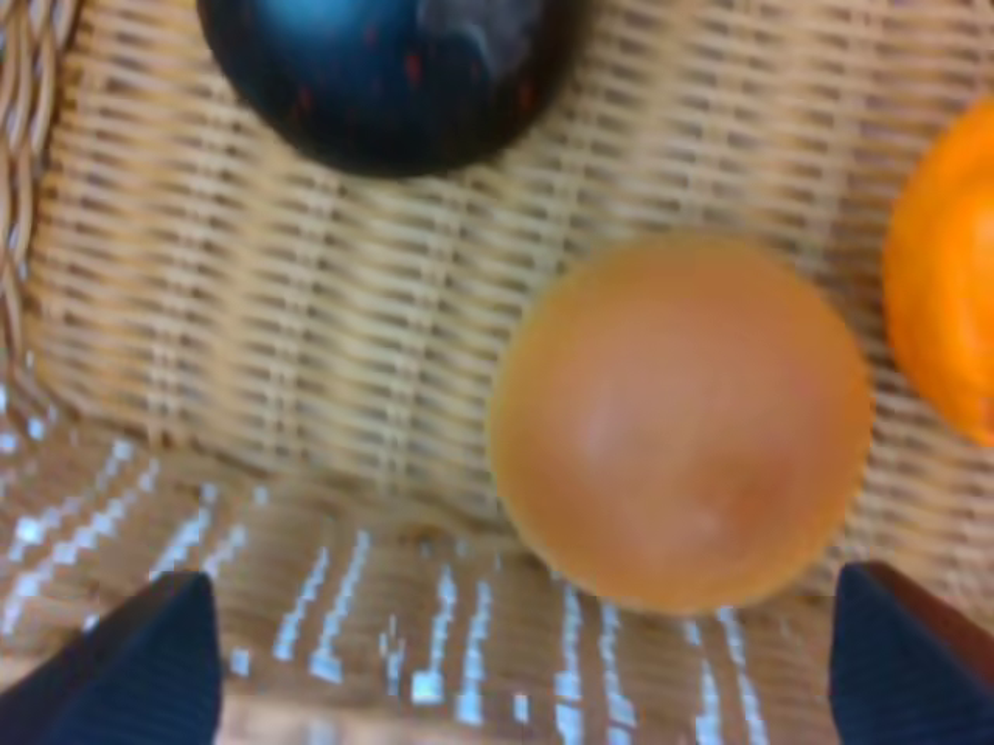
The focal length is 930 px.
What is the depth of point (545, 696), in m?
0.156
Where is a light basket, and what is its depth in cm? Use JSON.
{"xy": [235, 311], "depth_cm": 19.6}
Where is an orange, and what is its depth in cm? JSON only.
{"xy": [948, 297], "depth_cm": 14.7}
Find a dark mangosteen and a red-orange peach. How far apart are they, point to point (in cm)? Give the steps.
Dark mangosteen: at (390, 79), depth ≈ 13.7 cm
Red-orange peach: at (684, 421), depth ≈ 14.8 cm
Gap in the image plane ≈ 6.8 cm
Depth gap = 14.8 − 13.7 = 1.1 cm
Total distance = √(gap in the image plane² + depth gap²) = √(6.8² + 1.1²) = 6.9 cm
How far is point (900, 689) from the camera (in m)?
0.100
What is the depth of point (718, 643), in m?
0.182
